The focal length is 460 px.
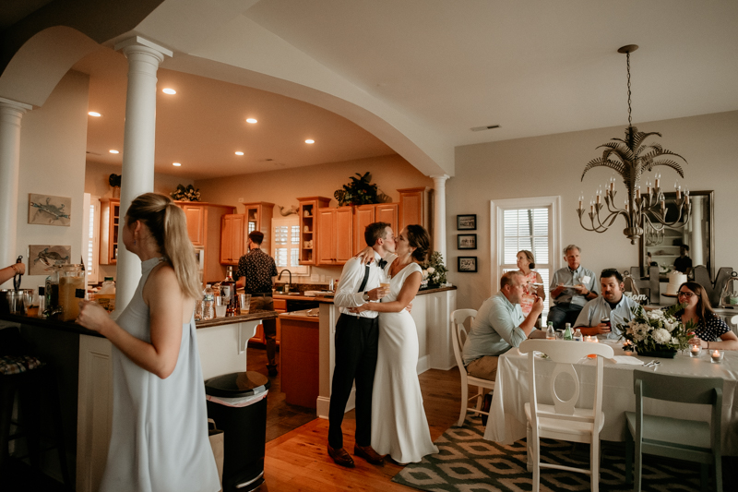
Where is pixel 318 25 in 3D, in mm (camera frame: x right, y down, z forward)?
(-372, -1633, 3393)

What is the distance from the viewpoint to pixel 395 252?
11.3 feet

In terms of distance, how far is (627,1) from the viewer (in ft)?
9.96

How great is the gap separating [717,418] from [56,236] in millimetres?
4709

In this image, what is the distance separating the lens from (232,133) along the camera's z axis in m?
6.18

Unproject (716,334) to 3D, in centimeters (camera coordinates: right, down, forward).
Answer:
(268, 68, 354)

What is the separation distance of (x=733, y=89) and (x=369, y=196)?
184 inches

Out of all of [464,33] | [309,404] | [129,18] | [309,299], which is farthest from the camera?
[309,299]

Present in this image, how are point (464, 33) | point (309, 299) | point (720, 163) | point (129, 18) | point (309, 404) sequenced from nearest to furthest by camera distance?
point (129, 18) → point (464, 33) → point (309, 404) → point (720, 163) → point (309, 299)

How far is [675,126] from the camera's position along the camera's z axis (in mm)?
5406

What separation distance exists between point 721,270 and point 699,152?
136 cm

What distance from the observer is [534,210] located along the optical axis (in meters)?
6.19

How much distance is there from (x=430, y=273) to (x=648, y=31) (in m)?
3.42

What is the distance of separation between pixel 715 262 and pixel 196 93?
5962 mm

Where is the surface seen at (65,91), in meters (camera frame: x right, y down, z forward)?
(-2.62, -1.33, 3.95)

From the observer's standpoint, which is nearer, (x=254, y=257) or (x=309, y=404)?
(x=309, y=404)

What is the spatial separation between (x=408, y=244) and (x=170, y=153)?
5.54 m

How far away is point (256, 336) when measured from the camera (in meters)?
7.54

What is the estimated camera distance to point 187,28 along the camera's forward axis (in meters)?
2.55

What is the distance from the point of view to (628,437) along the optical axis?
274cm

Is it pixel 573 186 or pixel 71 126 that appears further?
pixel 573 186

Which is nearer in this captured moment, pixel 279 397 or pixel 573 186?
pixel 279 397

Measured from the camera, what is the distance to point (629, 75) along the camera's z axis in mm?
4176
